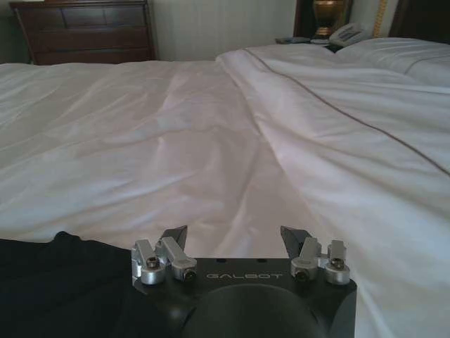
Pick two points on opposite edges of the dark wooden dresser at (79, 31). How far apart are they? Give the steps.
Actual span ≈ 111.4 cm
Edge pixels: (24, 33), (150, 30)
Span in pixels = √((150 - 24)² + (33 - 30)²) = 126 px
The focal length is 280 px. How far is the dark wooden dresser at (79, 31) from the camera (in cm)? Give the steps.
Depth = focal length · actual span / span in pixels = 280 · 111.4 / 126 = 247.6 cm
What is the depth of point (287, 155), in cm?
50.2
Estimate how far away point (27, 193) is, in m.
0.443
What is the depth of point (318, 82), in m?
0.659
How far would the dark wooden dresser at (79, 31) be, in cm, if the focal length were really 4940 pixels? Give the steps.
Depth = focal length · actual span / span in pixels = 4940 · 111.4 / 126 = 4367.6 cm
